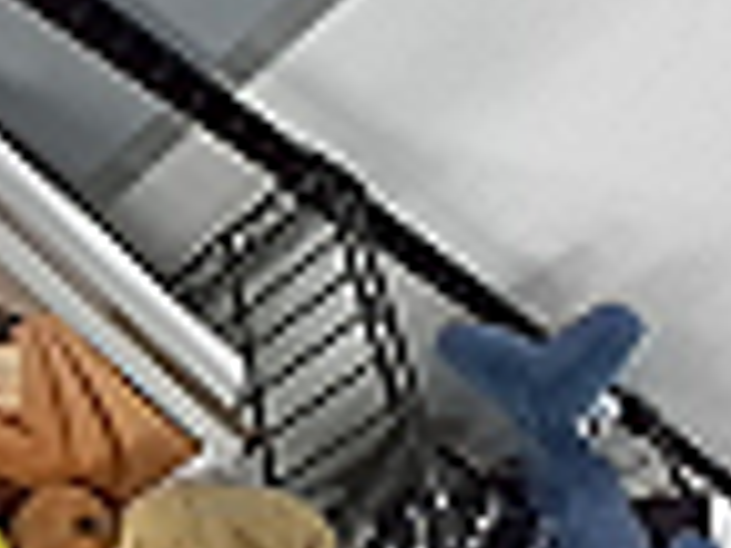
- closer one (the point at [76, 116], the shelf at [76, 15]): the shelf at [76, 15]
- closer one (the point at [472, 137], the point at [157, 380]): the point at [157, 380]
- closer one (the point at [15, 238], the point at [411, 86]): the point at [15, 238]
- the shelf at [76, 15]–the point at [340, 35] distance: 5.6 in
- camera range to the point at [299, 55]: 19.4 in
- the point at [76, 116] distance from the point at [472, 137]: 9.1 in
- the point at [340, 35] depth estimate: 19.3 in
